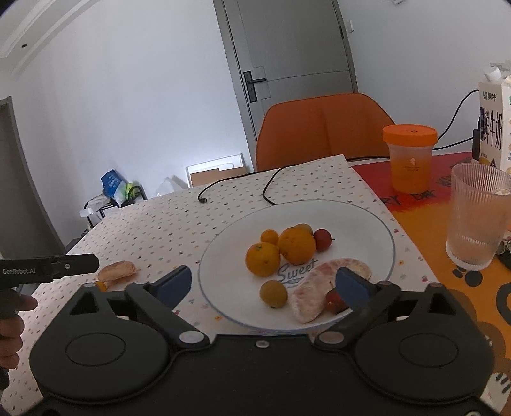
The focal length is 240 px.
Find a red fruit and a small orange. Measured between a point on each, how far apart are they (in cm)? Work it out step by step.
Red fruit: at (322, 236), depth ≈ 26.6 cm
Small orange: at (263, 256), depth ≈ 24.8 cm
Gap in the image plane ≈ 6.9 cm
Depth gap = 26.6 − 24.8 = 1.8 cm
Distance = √(gap in the image plane² + depth gap²) = √(6.9² + 1.8²) = 7.1 cm
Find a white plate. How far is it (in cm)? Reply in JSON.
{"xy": [231, 289], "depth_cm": 23.9}
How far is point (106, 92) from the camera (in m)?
1.507
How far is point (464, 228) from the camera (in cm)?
17.6
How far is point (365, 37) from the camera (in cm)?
105.5
